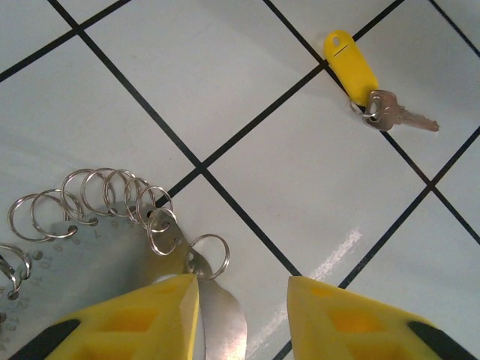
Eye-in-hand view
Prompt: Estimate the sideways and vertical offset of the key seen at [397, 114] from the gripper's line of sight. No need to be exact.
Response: 10 cm right and 3 cm up, then it's aligned.

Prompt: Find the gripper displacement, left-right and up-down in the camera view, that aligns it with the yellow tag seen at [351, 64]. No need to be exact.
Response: Needs 7 cm right and 6 cm up to point at the yellow tag seen at [351, 64].

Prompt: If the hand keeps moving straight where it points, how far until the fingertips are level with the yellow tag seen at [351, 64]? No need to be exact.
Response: About 12 cm along the axis.

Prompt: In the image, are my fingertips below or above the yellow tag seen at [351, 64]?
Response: The fingertips appear below the yellow tag seen at [351, 64] in the image.

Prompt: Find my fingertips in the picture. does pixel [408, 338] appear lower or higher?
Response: Pixel [408, 338] is lower in the picture.

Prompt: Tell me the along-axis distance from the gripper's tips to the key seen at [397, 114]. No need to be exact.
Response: Roughly 11 cm.

